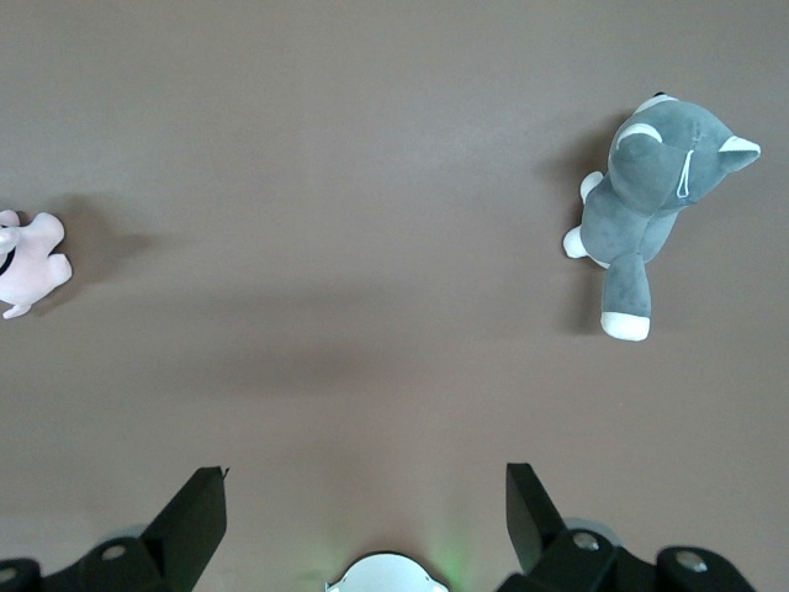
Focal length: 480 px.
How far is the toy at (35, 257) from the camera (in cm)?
62.5
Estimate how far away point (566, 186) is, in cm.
61.5
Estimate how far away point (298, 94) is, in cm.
59.8
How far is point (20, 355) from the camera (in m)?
0.669
